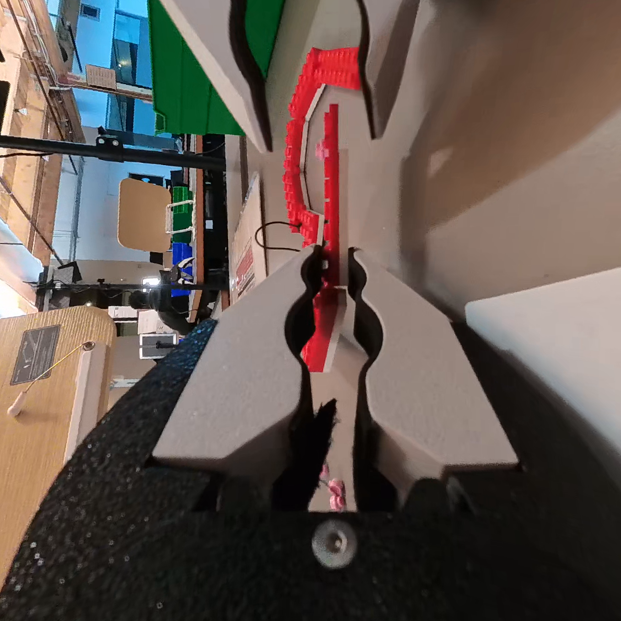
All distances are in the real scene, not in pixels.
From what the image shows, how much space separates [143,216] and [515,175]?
1.983 m

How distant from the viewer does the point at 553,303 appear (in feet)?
0.270

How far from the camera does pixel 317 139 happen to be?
0.734 feet

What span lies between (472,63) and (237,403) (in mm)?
115

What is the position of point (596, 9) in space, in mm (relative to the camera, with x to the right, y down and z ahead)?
(60, -63, 70)

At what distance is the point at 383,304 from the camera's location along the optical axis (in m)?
0.101

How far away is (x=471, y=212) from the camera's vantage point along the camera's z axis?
10.5 centimetres

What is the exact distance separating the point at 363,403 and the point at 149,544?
4.1cm

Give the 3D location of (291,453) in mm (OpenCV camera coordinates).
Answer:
(-3, 28, 75)

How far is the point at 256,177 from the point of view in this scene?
0.375 metres

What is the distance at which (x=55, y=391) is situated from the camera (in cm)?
41.8

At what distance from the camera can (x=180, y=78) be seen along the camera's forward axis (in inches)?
13.18

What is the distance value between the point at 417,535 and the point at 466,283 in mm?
76

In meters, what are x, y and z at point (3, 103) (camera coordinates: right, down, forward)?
(-0.447, -0.306, 0.551)

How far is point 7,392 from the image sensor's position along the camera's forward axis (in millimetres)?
420

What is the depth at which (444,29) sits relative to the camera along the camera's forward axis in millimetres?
114
